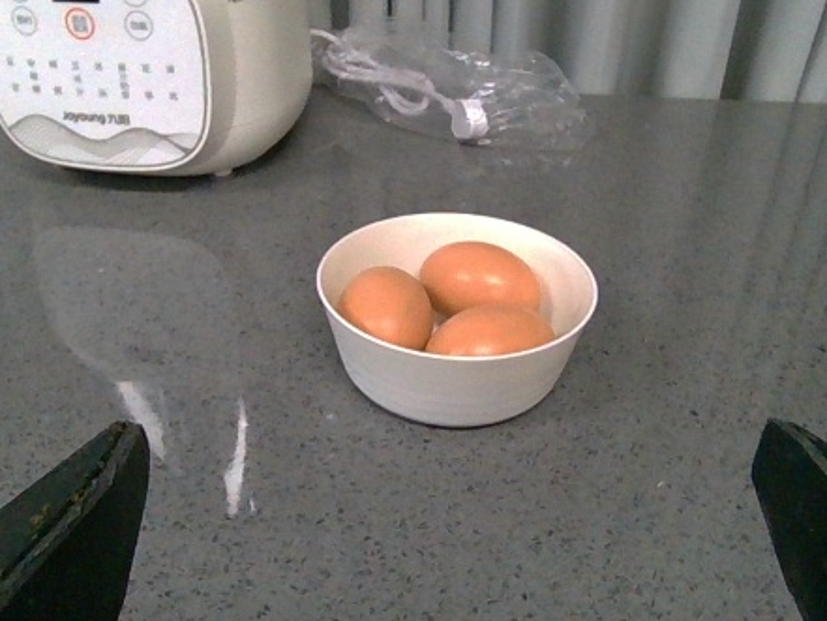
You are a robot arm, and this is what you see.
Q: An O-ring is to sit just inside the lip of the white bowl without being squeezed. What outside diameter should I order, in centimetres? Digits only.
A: 10.9
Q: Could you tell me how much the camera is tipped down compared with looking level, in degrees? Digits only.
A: 33
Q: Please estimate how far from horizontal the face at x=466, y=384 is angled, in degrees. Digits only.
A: 75
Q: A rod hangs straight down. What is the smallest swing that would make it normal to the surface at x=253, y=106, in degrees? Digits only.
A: 87
